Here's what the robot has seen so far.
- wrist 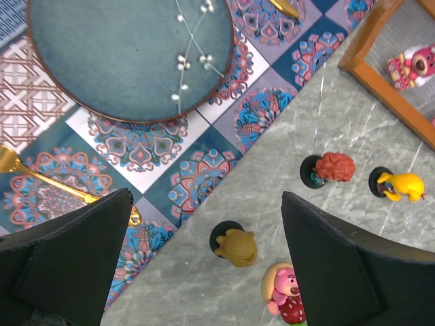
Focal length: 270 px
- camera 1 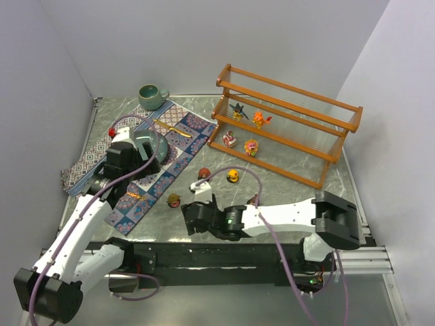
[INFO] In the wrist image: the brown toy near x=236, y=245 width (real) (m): 0.039
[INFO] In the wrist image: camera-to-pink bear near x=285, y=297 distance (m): 0.309
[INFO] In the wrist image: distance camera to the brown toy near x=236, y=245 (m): 0.281
